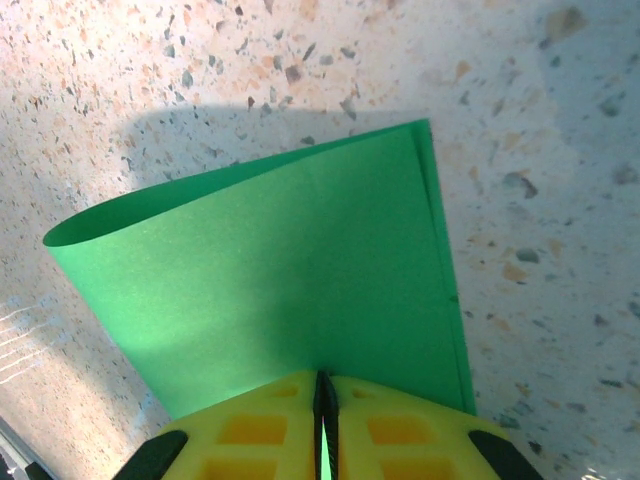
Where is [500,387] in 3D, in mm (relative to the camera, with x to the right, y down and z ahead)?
(31, 25, 67)

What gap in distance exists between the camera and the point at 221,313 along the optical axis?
0.318 feet

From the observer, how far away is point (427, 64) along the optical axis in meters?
0.06

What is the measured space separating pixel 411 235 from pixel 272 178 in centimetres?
2.9

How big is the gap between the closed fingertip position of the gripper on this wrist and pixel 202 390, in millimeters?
42

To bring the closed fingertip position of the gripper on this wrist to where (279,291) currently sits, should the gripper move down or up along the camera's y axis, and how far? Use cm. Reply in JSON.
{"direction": "up", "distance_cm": 2.4}

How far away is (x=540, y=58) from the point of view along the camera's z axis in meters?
0.05

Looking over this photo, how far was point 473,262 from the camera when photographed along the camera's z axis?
0.06 m

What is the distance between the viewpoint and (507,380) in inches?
2.58

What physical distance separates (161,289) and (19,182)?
11.1 centimetres

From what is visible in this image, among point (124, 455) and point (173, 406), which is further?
point (124, 455)

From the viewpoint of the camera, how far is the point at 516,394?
2.57 inches

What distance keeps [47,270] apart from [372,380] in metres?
0.17

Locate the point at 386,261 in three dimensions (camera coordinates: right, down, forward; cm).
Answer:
(1.2, 0.3, 7.1)

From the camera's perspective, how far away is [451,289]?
66 millimetres

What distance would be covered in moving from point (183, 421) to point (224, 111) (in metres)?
0.06

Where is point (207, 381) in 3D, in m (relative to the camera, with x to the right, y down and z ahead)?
(-0.032, 0.039, 0.111)

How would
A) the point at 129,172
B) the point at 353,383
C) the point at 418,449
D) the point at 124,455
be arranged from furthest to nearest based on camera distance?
the point at 124,455 → the point at 129,172 → the point at 353,383 → the point at 418,449

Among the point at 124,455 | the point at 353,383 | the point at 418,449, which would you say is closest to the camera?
the point at 418,449

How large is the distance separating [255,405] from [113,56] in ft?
0.29

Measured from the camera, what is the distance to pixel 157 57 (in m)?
0.09

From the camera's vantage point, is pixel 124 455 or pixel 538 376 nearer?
pixel 538 376

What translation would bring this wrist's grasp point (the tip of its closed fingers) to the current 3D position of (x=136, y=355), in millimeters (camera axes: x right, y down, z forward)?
(-58, 0, 27)

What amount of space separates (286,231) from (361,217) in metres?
0.02

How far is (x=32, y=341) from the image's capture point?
0.25m

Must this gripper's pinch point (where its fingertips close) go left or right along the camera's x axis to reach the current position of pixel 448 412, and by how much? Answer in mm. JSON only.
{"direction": "right", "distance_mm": 21}

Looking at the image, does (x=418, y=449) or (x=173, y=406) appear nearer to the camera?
(x=418, y=449)
